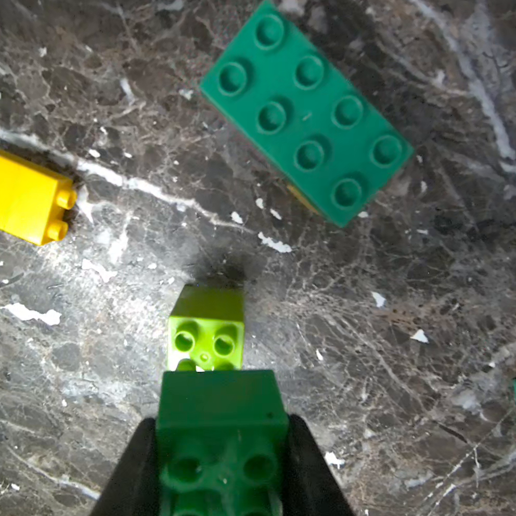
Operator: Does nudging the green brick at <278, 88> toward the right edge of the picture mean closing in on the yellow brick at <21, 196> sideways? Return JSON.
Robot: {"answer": "no"}
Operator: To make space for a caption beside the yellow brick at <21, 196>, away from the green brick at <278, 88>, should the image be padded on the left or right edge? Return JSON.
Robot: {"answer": "left"}
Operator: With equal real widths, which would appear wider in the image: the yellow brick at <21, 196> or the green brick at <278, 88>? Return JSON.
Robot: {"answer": "the green brick"}
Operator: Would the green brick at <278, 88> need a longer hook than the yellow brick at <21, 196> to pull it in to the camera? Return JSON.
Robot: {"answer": "no"}
